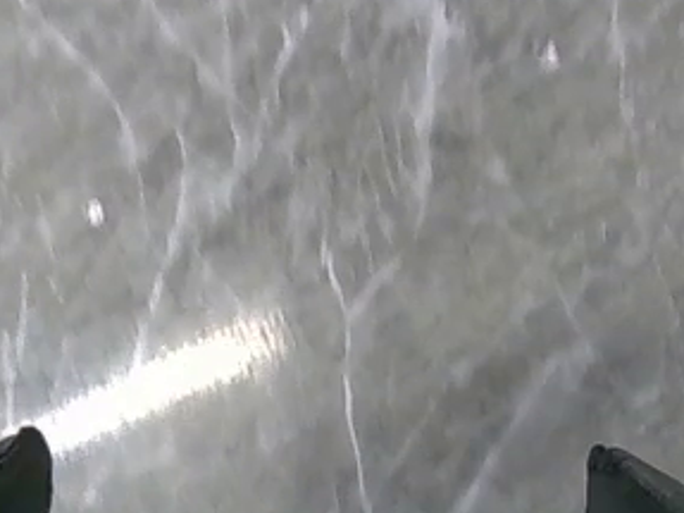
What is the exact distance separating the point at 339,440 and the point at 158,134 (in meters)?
0.13

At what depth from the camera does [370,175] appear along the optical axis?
348mm

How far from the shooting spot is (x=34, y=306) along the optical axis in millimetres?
341

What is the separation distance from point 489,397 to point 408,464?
0.126ft

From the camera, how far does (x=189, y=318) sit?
1.119ft

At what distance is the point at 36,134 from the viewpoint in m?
0.35

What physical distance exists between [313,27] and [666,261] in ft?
0.51

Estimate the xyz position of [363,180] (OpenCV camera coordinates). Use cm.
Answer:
(0.8, -2.7, 34.8)

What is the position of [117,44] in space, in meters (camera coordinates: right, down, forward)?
(-0.083, -0.078, 0.354)

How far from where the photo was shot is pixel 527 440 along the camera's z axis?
1.103 feet

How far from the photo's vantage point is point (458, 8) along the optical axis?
35.7 centimetres

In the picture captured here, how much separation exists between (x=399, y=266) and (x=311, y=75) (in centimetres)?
7.8

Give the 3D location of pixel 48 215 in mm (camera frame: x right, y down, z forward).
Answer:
(-107, -14, 346)

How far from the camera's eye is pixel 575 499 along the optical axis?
33.4 cm

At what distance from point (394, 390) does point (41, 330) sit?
0.13 m

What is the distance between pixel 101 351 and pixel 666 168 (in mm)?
219

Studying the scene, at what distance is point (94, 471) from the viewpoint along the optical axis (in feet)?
1.09

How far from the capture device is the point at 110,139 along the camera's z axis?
1.146ft
